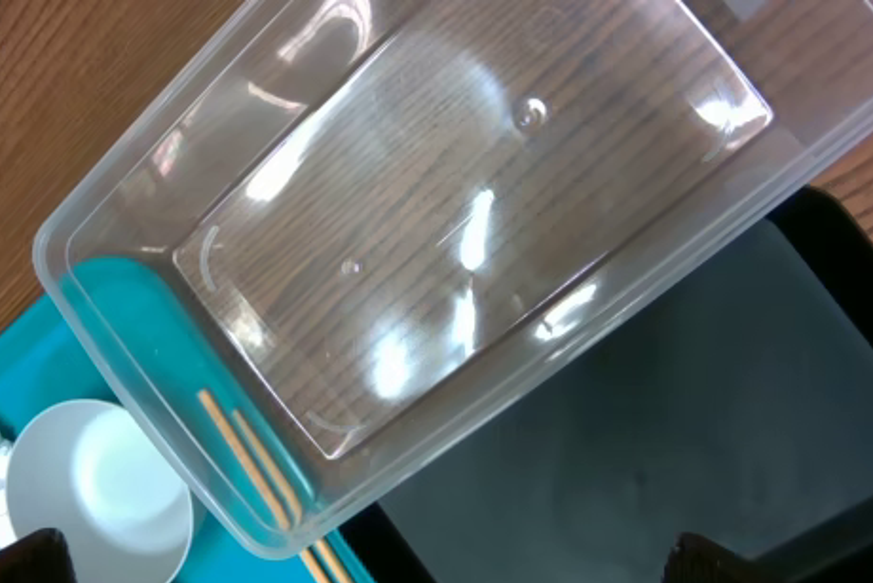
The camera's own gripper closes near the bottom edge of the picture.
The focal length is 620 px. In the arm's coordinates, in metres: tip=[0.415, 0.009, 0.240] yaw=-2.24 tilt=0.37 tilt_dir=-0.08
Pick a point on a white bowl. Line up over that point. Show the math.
White bowl: pixel (97, 487)
Where the gripper would land: (462, 351)
Error right in the image: about -0.219 m
Error up in the image: about -0.092 m
Image right, in the arm's axes = (cos(yaw), sin(yaw)) = (cos(-2.24), sin(-2.24)) = (-0.620, -0.784)
Image up, in the arm's axes = (-sin(yaw), cos(yaw)) = (0.784, -0.620)
Move = error right * image right + error up * image up = -0.219 * (-0.620, -0.784) + (-0.092) * (0.784, -0.620) = (0.064, 0.229) m
Target = tip + move = (0.415, 0.009) + (0.064, 0.229) = (0.479, 0.238) m
Distance to move = sqrt(0.064^2 + 0.229^2) = 0.238 m
Lined up already (within 0.02 m)? 0.238 >= 0.02, so no
